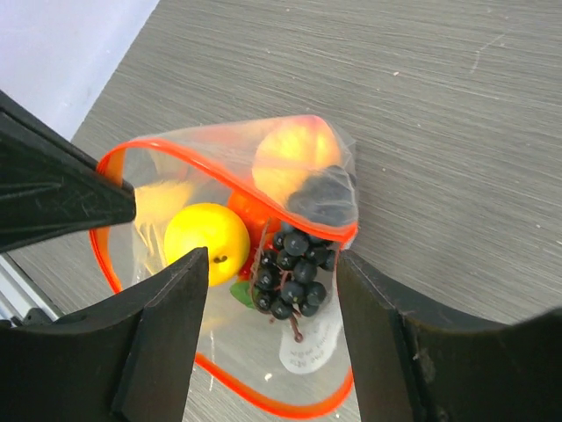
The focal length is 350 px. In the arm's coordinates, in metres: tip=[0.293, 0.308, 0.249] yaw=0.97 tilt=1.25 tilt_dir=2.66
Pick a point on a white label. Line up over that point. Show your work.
White label: at (303, 358)
Spot straight below the gripper: (355, 306)
Offset right in the picture ≈ -0.058 m
Offset up in the picture ≈ -0.050 m
Picture right, in the arm's axes = (cos(yaw), sin(yaw)) = (cos(0.97), sin(0.97)) = (0.565, 0.825)
Picture up, in the arm's axes = (-sin(yaw), cos(yaw)) = (-0.825, 0.565)
Move = offset right × picture right + offset up × picture up = -0.058 × (0.565, 0.825) + (-0.050) × (-0.825, 0.565) = (0.008, -0.076) m
New position = tip + move = (0.293, 0.308) + (0.008, -0.076) = (0.301, 0.232) m
Distance to move = √(0.008² + (-0.076)²) = 0.076 m
Already lined up (within 0.02 m)? 0.076 ≥ 0.02, so no
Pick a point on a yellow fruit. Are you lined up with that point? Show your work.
Yellow fruit: at (212, 226)
Spot straight below the gripper: (355, 306)
Offset right in the picture ≈ -0.101 m
Offset up in the picture ≈ 0.061 m
Picture right, in the arm's axes = (cos(yaw), sin(yaw)) = (cos(0.97), sin(0.97)) = (0.565, 0.825)
Picture up, in the arm's axes = (-sin(yaw), cos(yaw)) = (-0.825, 0.565)
Move = offset right × picture right + offset up × picture up = -0.101 × (0.565, 0.825) + 0.061 × (-0.825, 0.565) = (-0.107, -0.049) m
New position = tip + move = (0.293, 0.308) + (-0.107, -0.049) = (0.186, 0.259) m
Distance to move = √((-0.107)² + (-0.049)²) = 0.118 m
Lined up (within 0.02 m)? 0.118 ≥ 0.02, so no
